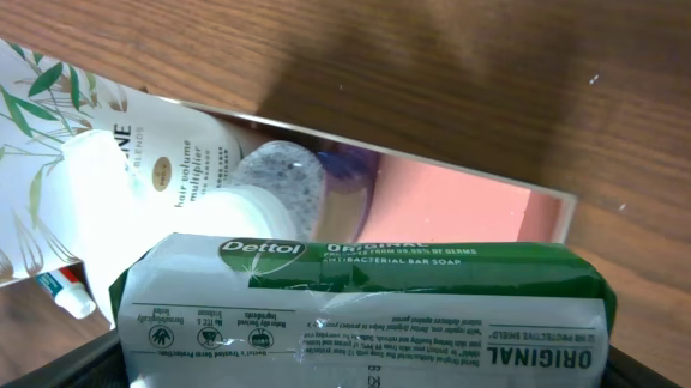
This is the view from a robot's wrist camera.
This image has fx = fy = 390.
Input: Where along the depth axis is the spot at pixel x=664, y=212, counting from the camera?
Output: approximately 20.4cm
Input: Camera distance of the spot at pixel x=25, y=168?
Output: approximately 10.6cm
Input: How far is the spot at pixel x=149, y=44 from where the picture was taken?
Output: approximately 29.8cm
